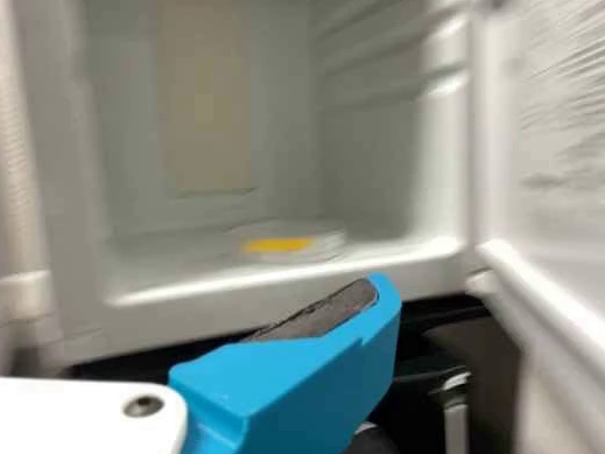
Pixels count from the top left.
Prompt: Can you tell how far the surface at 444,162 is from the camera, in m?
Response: About 0.414 m from the camera.

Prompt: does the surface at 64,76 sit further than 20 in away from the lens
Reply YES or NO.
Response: NO

